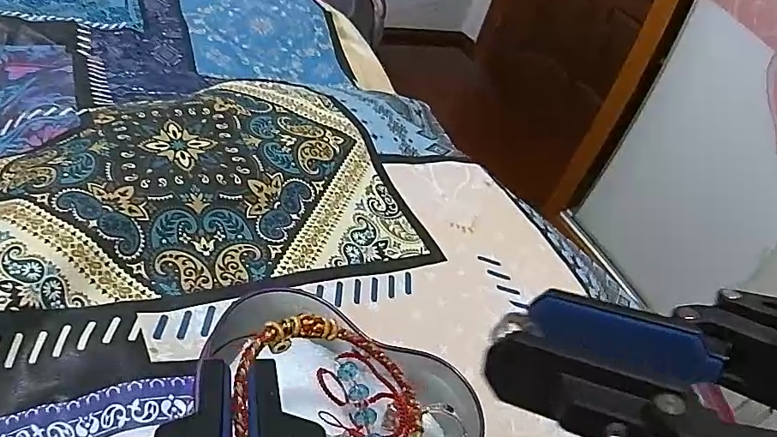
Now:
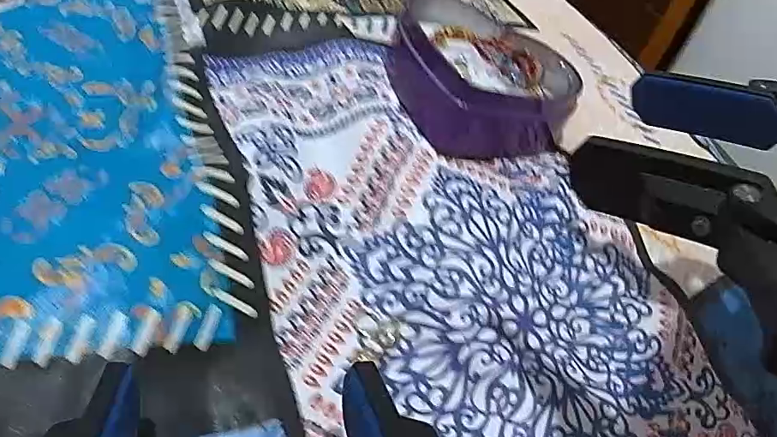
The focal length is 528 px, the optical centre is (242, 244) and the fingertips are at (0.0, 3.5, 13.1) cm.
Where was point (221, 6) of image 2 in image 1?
out of view
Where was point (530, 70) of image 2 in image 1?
[403, 406]
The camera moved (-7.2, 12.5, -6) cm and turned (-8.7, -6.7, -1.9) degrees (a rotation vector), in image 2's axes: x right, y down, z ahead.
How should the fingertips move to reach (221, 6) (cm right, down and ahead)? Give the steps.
Same point in image 1: out of view, so can't triangulate
Estimated depth ≈ 25.7 cm
Right of the camera ≈ -1.1 cm
Down from the camera ≈ -12.5 cm
From the fingertips = (right, down, depth) − fingertips = (-1.1, -12.5, 25.7) − (0.0, 3.5, 13.1) = (-1.1, -16.0, 12.6) cm
Between the fingers? no
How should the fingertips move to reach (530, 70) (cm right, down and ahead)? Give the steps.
Same point in image 1: (403, 406)
Lens distortion: too large to triangulate
Estimated depth ≈ 22.7 cm
Right of the camera ≈ 14.5 cm
Down from the camera ≈ -8.8 cm
From the fingertips = (right, down, depth) − fingertips = (14.5, -8.8, 22.7) − (0.0, 3.5, 13.1) = (14.5, -12.3, 9.6) cm
Between the fingers? no
